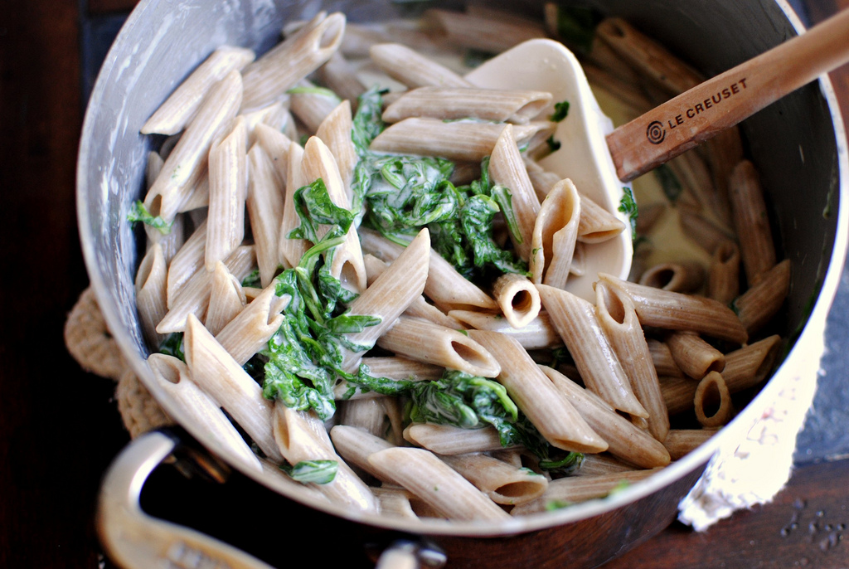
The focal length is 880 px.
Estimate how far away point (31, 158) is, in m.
0.32
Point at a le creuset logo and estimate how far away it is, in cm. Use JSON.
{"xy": [691, 112], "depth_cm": 25.7}
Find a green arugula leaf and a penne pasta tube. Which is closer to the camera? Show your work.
Green arugula leaf: pixel (312, 471), depth ≈ 23.5 cm
Penne pasta tube: pixel (468, 104), depth ≈ 28.9 cm
Depths: 23.5 < 28.9
Closer to the camera: green arugula leaf
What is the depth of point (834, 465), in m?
0.29
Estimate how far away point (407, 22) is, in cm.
34.3
